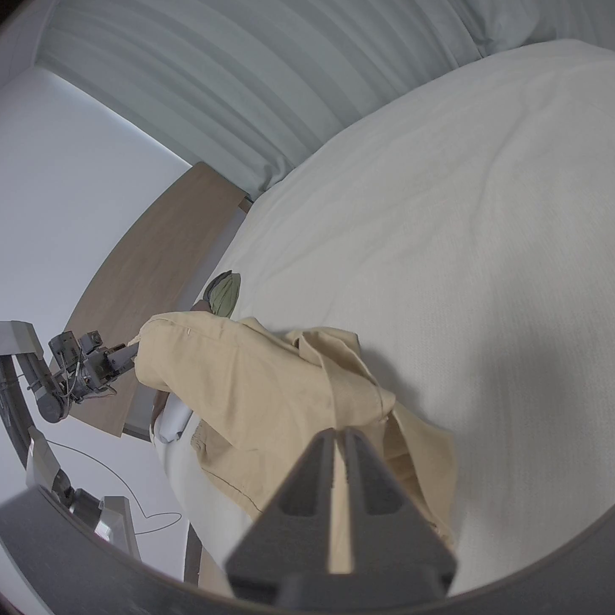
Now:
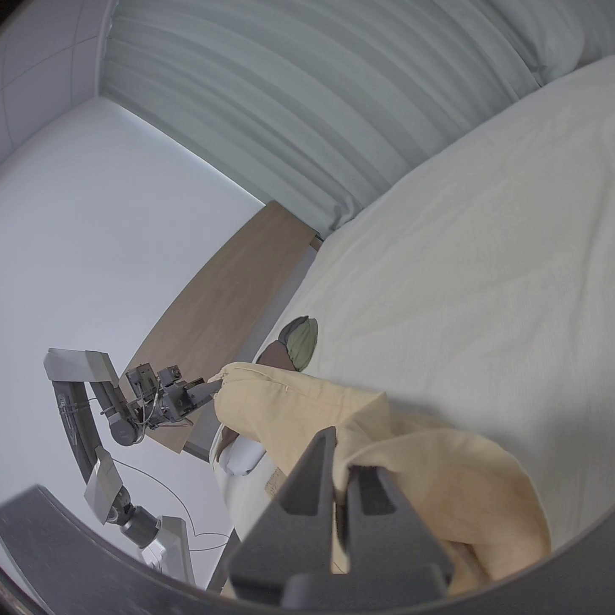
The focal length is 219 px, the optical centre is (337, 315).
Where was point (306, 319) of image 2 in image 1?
[229, 273]
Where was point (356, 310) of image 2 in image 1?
[275, 255]
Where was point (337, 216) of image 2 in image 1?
[267, 176]
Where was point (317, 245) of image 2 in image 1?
[246, 207]
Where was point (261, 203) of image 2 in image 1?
[188, 165]
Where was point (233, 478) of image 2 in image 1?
[169, 446]
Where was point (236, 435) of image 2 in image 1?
[164, 400]
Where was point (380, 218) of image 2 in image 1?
[307, 173]
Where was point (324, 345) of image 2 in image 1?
[244, 294]
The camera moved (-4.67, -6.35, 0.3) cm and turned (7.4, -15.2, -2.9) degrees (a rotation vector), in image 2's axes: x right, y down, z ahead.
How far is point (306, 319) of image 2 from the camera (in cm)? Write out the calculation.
Match in image 1: (229, 273)
Lens distortion: too large to triangulate
Depth by eye ≈ 67.7 cm
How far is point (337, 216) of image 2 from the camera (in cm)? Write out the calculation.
Match in image 1: (267, 176)
Lens distortion: too large to triangulate
Depth by eye ≈ 131.1 cm
